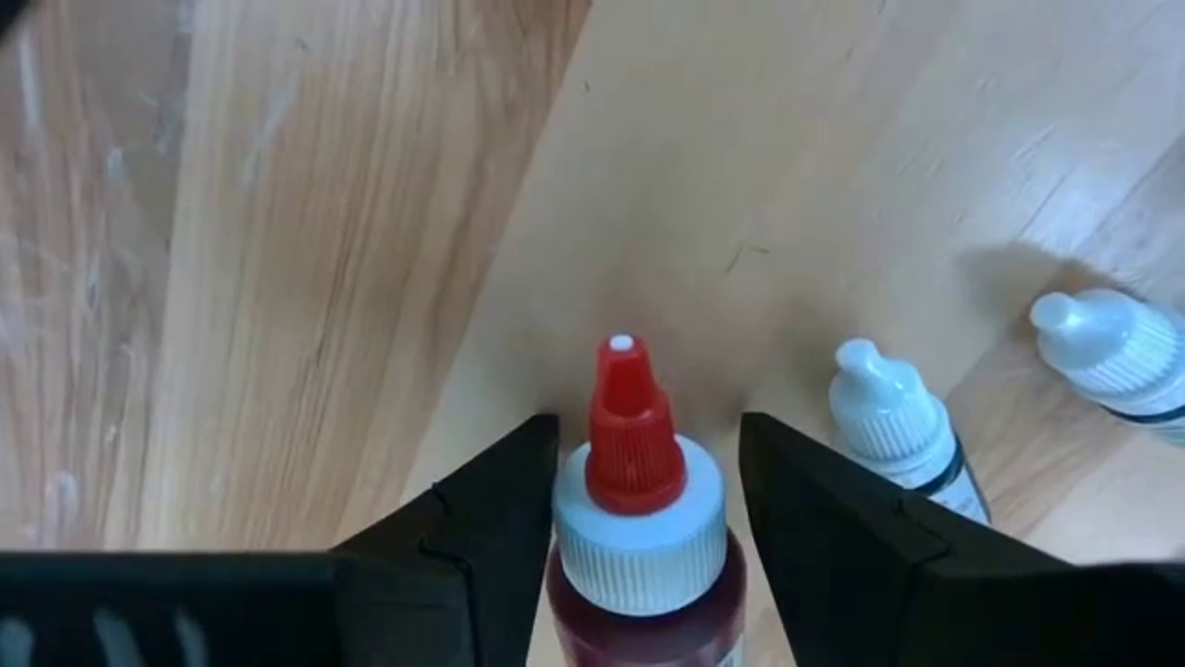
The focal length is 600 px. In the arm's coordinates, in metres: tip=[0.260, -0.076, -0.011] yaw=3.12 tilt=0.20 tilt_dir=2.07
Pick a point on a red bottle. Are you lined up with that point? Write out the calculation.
Red bottle: at (637, 538)
Going straight down, the gripper lands at: (651, 443)
Offset right in the picture: about -0.006 m
Offset up in the picture: about 0.002 m
Picture right, in the arm's axes = (cos(yaw), sin(yaw)) = (cos(3.12), sin(3.12)) = (-1.000, 0.022)
Picture up, in the arm's axes = (-sin(yaw), cos(yaw)) = (-0.022, -1.000)
Move = offset right * picture right + offset up * picture up = -0.006 * (-1.000, 0.022) + 0.002 * (-0.022, -1.000) = (0.006, -0.002) m
New position = tip + move = (0.260, -0.076) + (0.006, -0.002) = (0.266, -0.078) m
Length of the move = sqrt(0.006^2 + (-0.002)^2) = 0.006 m
Lined up (within 0.02 m)? 0.006 < 0.02, so yes
